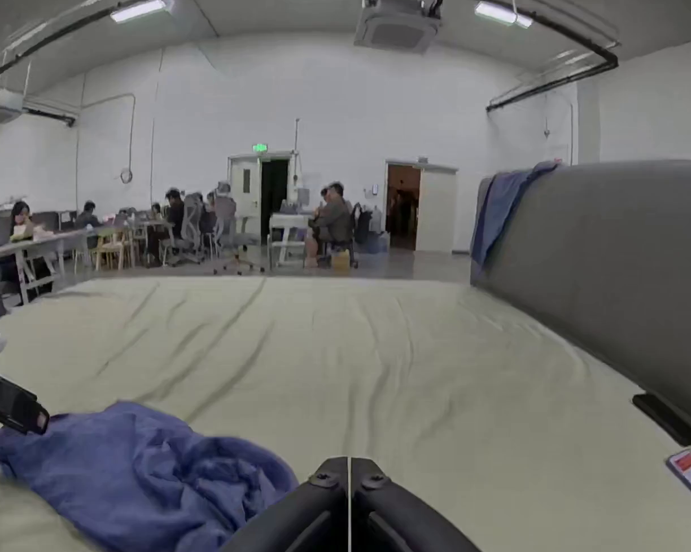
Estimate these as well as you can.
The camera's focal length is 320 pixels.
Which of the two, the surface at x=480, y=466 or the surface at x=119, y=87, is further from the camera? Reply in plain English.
Given the surface at x=480, y=466 and the surface at x=119, y=87, the farther one from the lens is the surface at x=119, y=87.

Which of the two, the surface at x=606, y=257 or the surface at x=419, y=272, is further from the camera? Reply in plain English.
Given the surface at x=606, y=257 and the surface at x=419, y=272, the farther one from the lens is the surface at x=419, y=272.

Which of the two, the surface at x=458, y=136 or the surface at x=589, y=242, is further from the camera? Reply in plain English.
Given the surface at x=458, y=136 and the surface at x=589, y=242, the farther one from the lens is the surface at x=458, y=136.

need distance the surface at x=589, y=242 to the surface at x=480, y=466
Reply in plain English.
The estimated distance from the surface at x=480, y=466 to the surface at x=589, y=242 is 67.4 centimeters.

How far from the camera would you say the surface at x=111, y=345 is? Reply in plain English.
The depth at the surface at x=111, y=345 is 60.6 centimeters.

